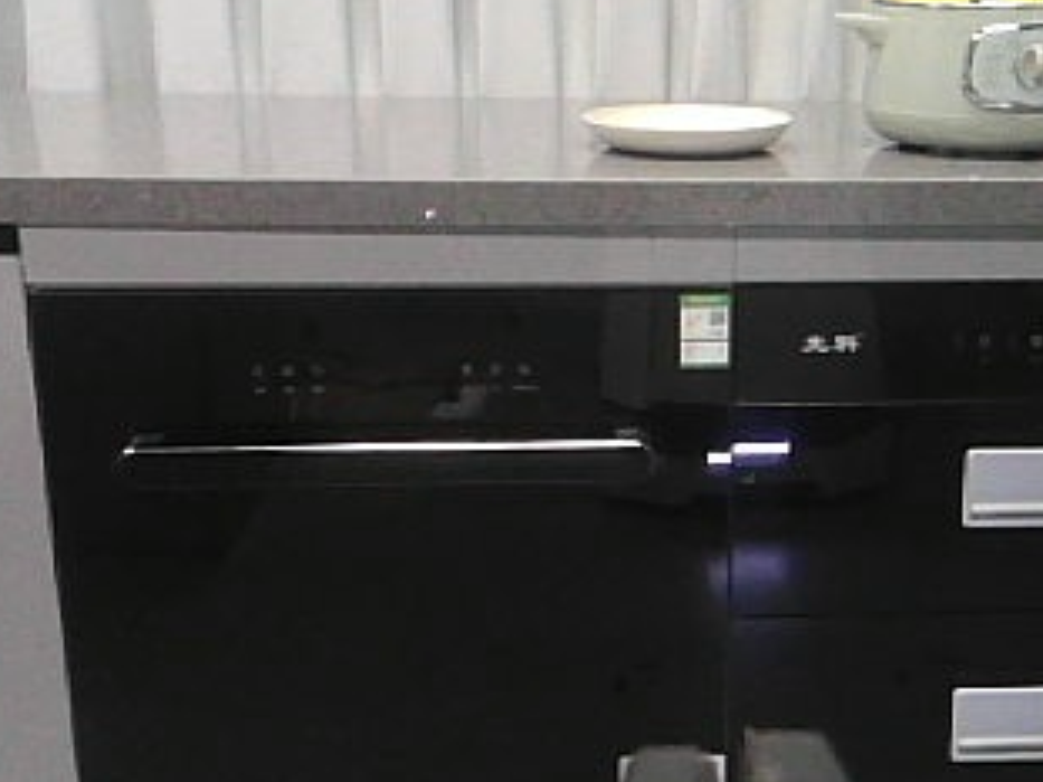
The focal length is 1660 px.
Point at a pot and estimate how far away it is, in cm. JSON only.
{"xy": [967, 75], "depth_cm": 147.8}
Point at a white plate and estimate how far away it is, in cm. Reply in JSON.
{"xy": [669, 125], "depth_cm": 161.8}
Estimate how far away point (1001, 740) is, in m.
1.579
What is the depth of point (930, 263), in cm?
143.2
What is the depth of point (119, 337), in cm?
139.8
